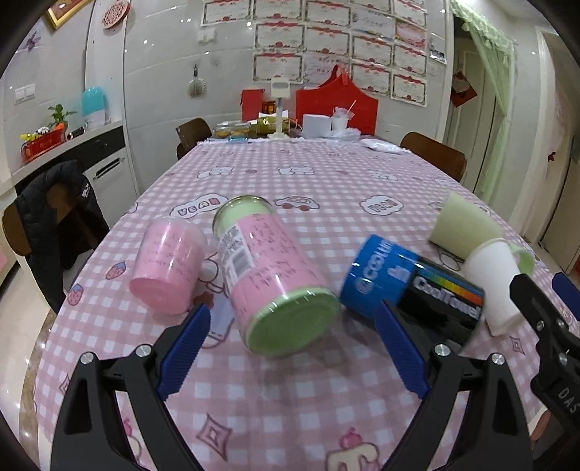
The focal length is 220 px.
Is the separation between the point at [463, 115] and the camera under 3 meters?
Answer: yes
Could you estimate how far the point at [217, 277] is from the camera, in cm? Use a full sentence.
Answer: From the viewpoint of this photo, the point at [217, 277] is 21.5 centimeters away.
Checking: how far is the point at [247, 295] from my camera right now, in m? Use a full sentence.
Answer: The camera is separated from the point at [247, 295] by 0.127 meters.
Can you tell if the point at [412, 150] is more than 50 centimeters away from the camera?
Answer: yes
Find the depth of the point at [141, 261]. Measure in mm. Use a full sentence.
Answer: From the viewpoint of this photo, the point at [141, 261] is 151 millimeters away.
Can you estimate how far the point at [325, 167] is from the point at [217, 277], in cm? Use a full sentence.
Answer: From the point at [217, 277] to the point at [325, 167] it is 38.8 centimeters.
